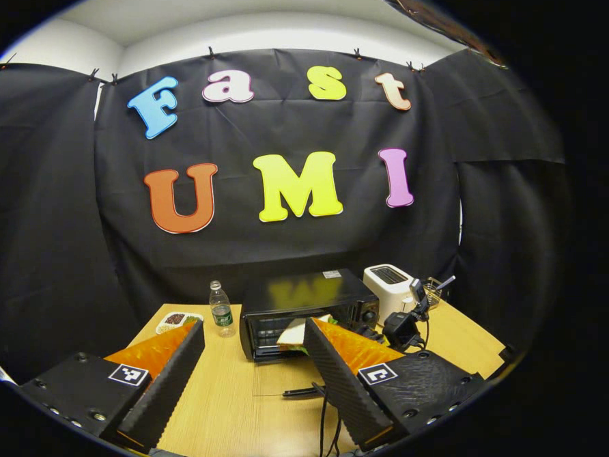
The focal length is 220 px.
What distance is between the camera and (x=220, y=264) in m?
0.76

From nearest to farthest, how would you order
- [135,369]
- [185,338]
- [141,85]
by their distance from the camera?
[135,369]
[185,338]
[141,85]

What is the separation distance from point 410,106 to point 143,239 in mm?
1414

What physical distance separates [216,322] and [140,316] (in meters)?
0.54

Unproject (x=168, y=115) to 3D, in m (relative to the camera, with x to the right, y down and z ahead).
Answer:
(-0.533, -0.546, 0.661)

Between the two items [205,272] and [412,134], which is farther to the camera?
[412,134]

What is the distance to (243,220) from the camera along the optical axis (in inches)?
30.95

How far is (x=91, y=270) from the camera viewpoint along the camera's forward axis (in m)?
0.50

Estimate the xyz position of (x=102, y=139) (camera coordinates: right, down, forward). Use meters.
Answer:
(-0.813, -0.444, 0.542)

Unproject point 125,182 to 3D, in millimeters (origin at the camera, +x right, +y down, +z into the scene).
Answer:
(-686, -212, 622)

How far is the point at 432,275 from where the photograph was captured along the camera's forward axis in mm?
1025

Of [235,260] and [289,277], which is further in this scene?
[235,260]

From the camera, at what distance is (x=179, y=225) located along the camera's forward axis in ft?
2.36

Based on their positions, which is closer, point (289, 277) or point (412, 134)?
point (289, 277)

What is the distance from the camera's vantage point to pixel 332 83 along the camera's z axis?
32.00 inches

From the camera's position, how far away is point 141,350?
74 millimetres

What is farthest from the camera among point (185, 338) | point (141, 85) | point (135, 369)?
point (141, 85)

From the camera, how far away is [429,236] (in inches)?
38.08

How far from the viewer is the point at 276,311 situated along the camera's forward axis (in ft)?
1.42

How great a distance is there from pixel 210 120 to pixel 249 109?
170mm

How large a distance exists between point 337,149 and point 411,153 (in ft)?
1.21

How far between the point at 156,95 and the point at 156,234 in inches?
28.40

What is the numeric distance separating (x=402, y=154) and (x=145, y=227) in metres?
1.15
